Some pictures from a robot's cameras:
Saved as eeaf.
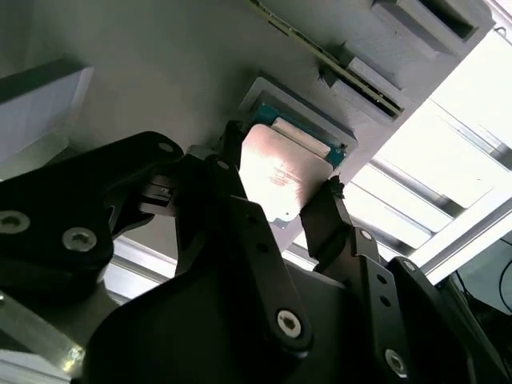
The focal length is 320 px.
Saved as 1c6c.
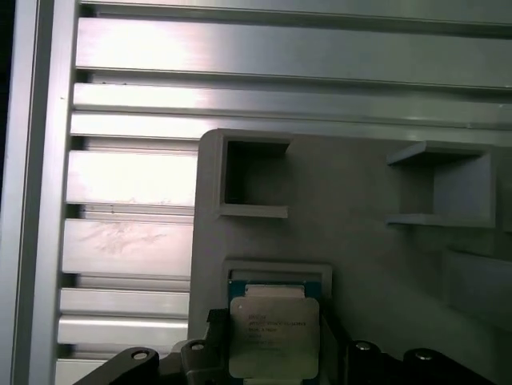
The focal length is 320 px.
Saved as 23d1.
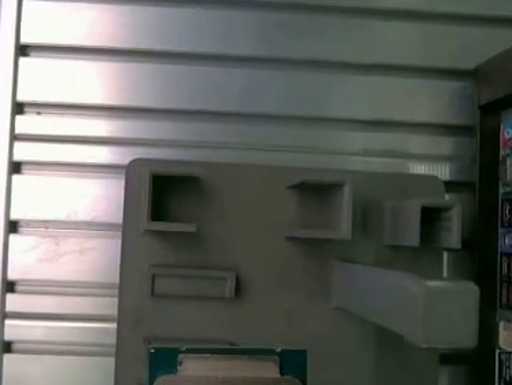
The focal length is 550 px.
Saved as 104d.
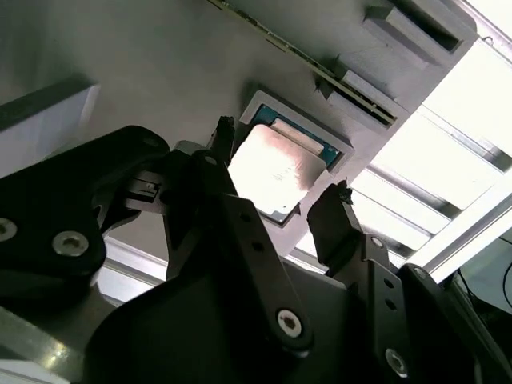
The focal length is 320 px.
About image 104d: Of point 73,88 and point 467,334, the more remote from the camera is point 73,88.
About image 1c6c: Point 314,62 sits 19.0 cm from the camera.
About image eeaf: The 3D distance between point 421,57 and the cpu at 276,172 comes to 8.3 cm.
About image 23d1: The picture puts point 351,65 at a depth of 39.4 cm.
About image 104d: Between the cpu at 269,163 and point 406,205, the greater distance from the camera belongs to point 406,205.
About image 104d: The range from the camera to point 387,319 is 7.7 cm.
